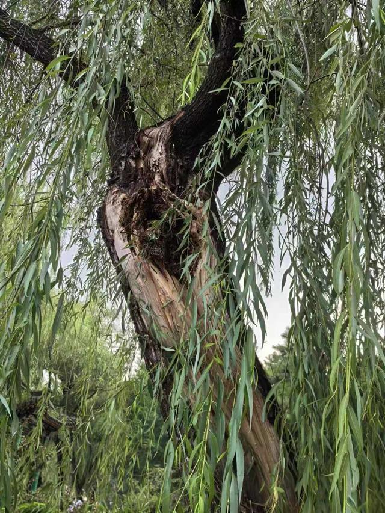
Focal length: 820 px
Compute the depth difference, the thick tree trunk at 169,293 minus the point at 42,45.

-2.3 feet

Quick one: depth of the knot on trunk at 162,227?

10.7 feet

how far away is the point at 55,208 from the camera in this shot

8.9 feet

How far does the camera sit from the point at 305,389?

8.9 feet

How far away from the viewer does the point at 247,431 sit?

9.9 feet

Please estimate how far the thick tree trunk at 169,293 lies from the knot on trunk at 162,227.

0.9 feet

